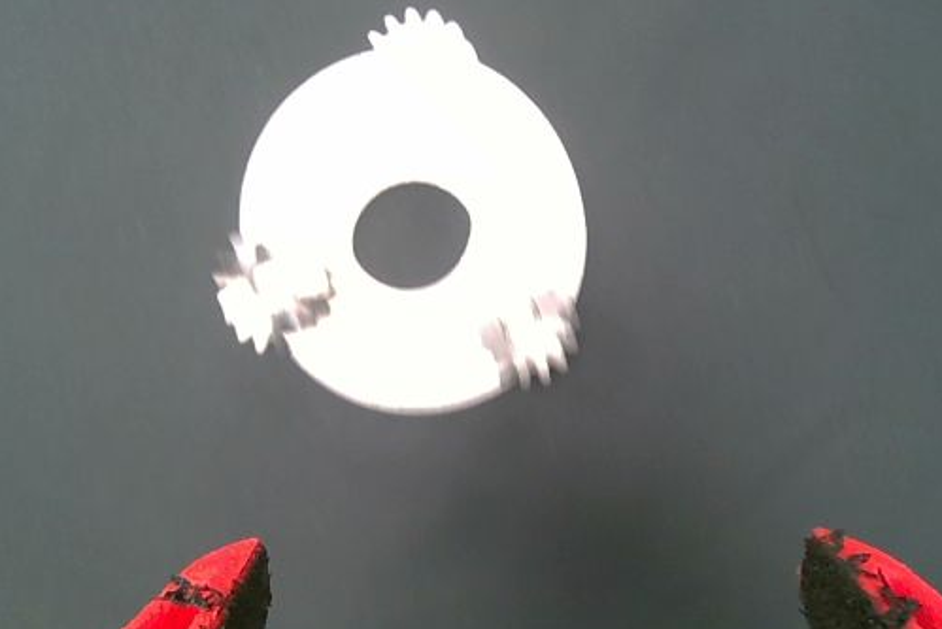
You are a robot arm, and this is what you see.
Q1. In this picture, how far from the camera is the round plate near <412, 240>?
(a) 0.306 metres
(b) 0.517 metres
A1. a

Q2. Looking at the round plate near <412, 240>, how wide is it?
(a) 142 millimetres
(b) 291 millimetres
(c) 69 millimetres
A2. a

